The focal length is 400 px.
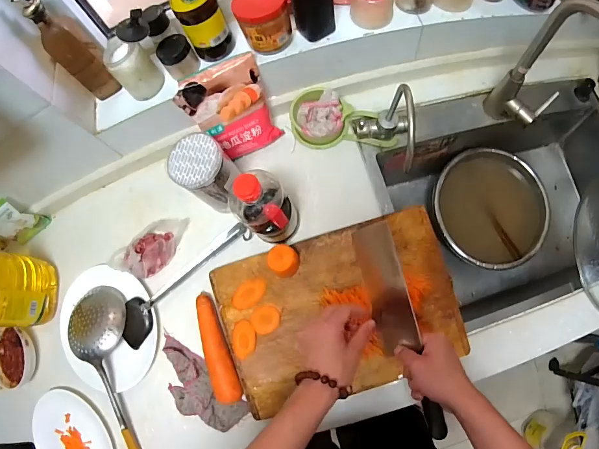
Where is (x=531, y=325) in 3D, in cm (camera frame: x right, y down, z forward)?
(42.2, 17.8, 62.4)

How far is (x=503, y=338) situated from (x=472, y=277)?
0.23 metres

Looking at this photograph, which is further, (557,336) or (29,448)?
(29,448)

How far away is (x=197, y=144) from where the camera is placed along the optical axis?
0.58 m

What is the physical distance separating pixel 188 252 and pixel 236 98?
0.950 ft

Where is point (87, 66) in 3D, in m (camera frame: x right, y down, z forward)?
(-0.353, -0.265, 0.554)

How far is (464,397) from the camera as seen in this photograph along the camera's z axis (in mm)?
399

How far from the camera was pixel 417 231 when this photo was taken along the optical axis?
0.66 m

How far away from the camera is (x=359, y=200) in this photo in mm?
705

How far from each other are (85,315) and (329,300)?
18.40 inches

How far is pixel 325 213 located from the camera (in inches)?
27.80

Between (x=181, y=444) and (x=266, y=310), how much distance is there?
12.68 inches

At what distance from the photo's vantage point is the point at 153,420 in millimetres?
677

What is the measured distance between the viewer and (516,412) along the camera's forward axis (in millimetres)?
1271

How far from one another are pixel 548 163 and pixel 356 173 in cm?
59.7

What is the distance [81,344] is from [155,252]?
231 millimetres

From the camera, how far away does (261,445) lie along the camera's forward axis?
1.283 ft

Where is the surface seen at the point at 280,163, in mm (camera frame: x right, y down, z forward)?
(-37, -115, 747)

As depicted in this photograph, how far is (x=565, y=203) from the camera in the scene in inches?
33.50
